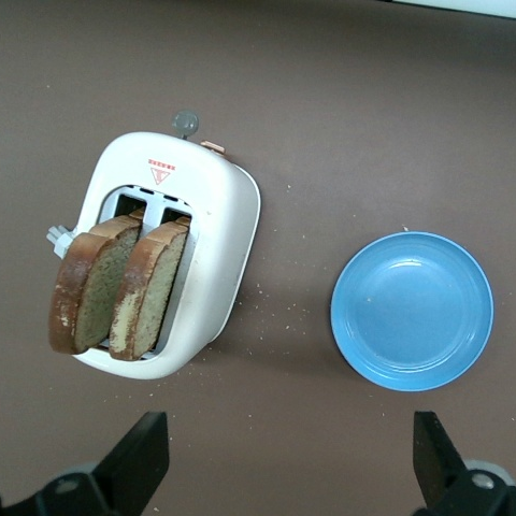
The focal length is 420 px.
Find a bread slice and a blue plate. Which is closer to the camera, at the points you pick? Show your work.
Bread slice: pixel (154, 262), depth ≈ 29.6 cm
Blue plate: pixel (412, 300), depth ≈ 52.3 cm
Compare the depths: 29.6 < 52.3
Answer: bread slice
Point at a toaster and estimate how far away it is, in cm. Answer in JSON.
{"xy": [166, 174], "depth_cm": 35.7}
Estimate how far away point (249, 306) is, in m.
0.530
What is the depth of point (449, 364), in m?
0.520
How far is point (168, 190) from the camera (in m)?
0.358
